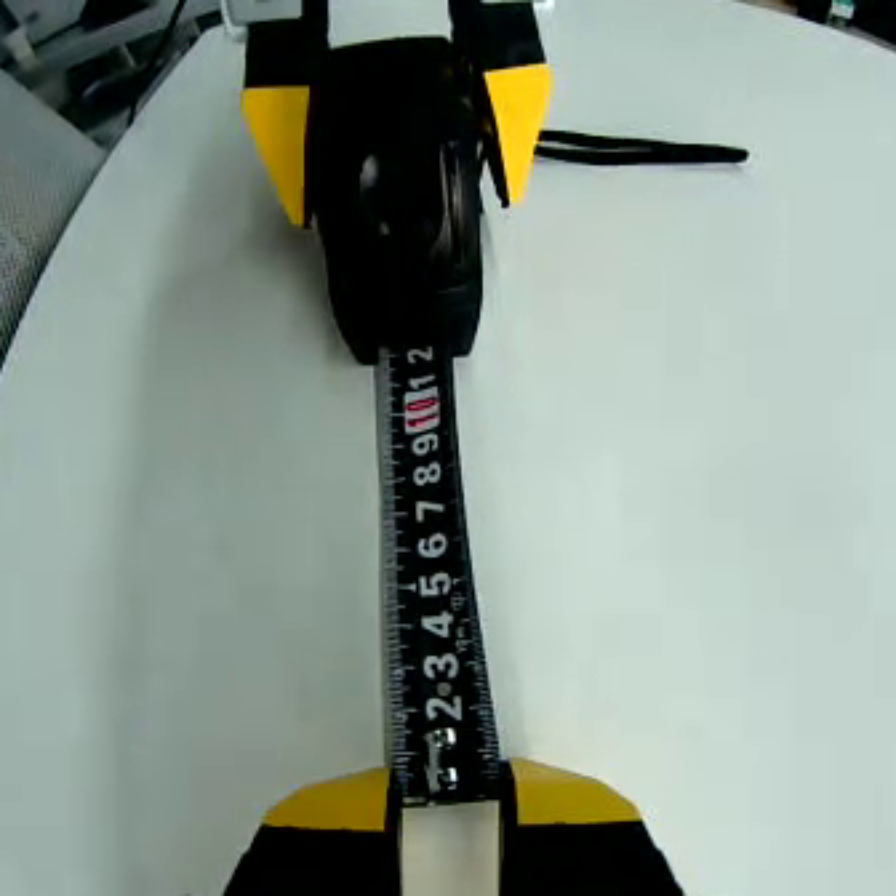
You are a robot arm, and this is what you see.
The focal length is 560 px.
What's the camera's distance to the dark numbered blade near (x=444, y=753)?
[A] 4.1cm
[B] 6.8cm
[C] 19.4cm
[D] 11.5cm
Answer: D
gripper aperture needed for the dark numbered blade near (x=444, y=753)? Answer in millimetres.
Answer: 21mm
